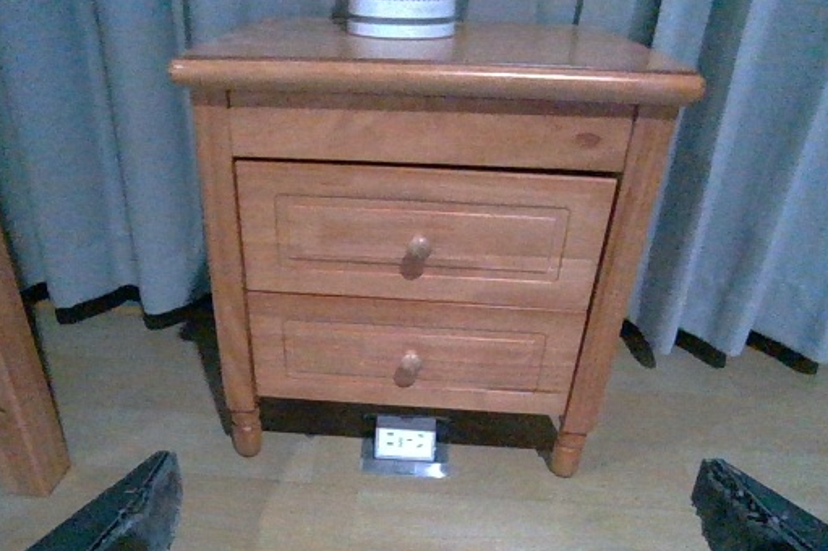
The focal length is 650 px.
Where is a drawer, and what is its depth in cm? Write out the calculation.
Position in the image: (371, 230)
Edge pixels: (242, 225), (601, 244)
Span in the image = √((601 − 242)² + (244 − 225)²) = 360 px
Physical span ≈ 35.6 cm
Depth = focal length × physical span / span in the image = 650 × 35.6 / 360 = 64.3 cm
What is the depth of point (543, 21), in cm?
82.0
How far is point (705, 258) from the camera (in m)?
0.973
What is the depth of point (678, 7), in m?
0.758
